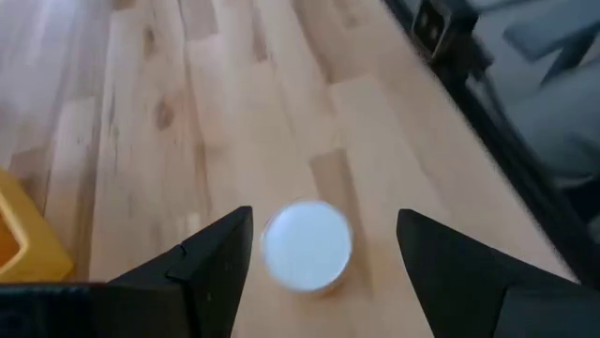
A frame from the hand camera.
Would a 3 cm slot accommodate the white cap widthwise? Nope
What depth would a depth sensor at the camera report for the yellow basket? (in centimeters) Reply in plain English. Relative to the camera, the yellow basket sits at a depth of 18.3 cm.
